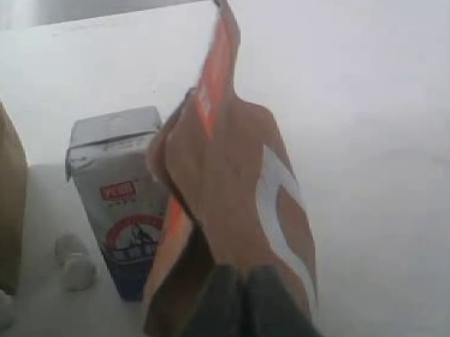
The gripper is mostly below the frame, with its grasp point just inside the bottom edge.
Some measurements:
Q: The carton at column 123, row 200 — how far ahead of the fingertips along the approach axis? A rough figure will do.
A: about 18 centimetres
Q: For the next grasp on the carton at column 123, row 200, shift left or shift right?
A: left
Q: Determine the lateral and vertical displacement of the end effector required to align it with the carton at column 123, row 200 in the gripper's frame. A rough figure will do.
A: left 6 centimetres and down 5 centimetres
